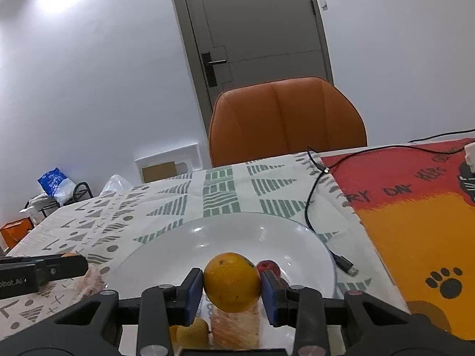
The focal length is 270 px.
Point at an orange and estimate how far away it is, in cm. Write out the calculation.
Location: (231, 277)
Edges: (232, 252), (232, 312)
Span in the image = 312 - 252 = 60 px
Physical span ≈ 3.0 cm
Distance = focal length * physical span / span in the image = 270 * 3.0 / 60 = 13.5 cm
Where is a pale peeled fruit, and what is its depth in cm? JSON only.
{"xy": [193, 337], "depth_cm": 18.0}
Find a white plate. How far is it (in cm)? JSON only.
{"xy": [259, 237], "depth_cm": 27.9}
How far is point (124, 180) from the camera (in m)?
1.754
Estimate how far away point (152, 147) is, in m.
1.750
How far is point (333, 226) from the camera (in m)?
0.292
